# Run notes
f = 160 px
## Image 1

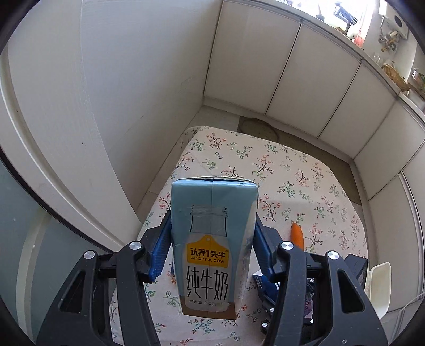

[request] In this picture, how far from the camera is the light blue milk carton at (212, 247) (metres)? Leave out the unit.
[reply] 0.091
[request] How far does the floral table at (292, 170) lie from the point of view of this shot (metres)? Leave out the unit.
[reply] 0.402
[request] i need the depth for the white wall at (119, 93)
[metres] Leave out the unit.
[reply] 0.258
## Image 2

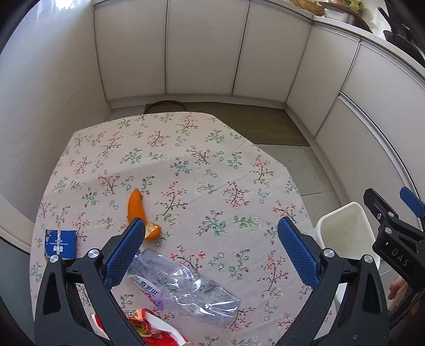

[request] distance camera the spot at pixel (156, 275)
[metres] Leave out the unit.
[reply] 0.202
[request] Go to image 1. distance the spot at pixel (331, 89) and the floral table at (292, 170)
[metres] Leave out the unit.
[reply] 0.694
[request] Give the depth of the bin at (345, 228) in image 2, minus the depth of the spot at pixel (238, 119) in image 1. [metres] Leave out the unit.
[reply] -0.632
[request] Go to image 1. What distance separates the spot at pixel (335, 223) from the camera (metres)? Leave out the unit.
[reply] 0.333
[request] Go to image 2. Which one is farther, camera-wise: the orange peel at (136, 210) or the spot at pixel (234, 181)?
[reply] spot at pixel (234, 181)
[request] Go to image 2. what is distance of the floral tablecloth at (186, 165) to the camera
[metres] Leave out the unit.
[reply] 0.327
